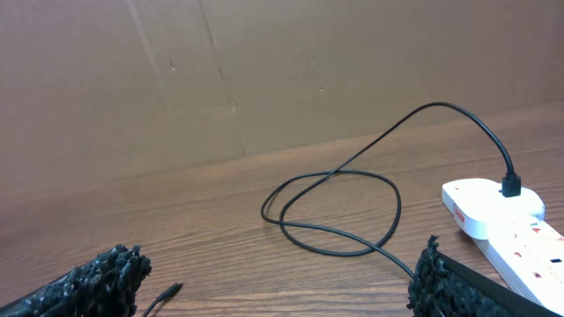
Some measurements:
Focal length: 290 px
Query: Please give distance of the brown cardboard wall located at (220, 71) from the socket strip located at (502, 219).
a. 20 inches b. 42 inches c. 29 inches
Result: a
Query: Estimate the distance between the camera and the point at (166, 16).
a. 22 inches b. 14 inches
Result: a
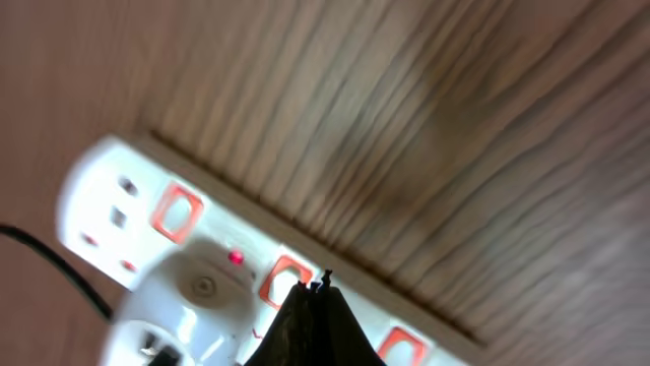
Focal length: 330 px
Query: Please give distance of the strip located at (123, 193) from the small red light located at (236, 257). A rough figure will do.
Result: 2 inches
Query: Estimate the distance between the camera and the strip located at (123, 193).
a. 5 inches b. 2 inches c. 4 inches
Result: a
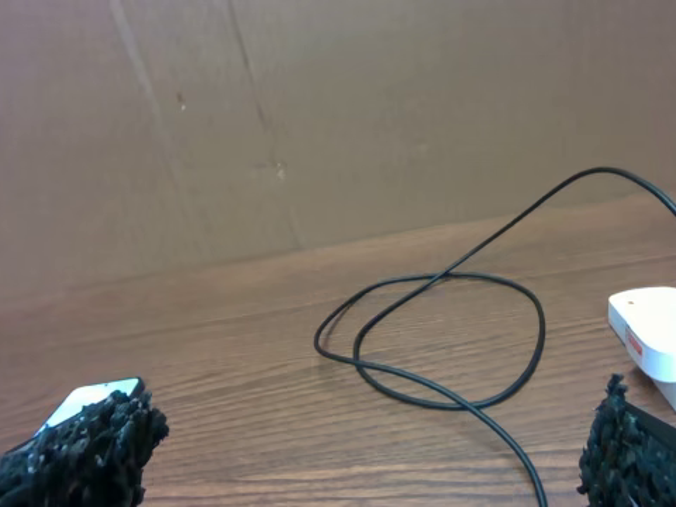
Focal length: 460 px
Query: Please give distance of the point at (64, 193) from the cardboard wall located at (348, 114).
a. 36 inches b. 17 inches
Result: b
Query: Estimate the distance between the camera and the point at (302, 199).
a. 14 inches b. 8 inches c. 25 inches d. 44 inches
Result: c
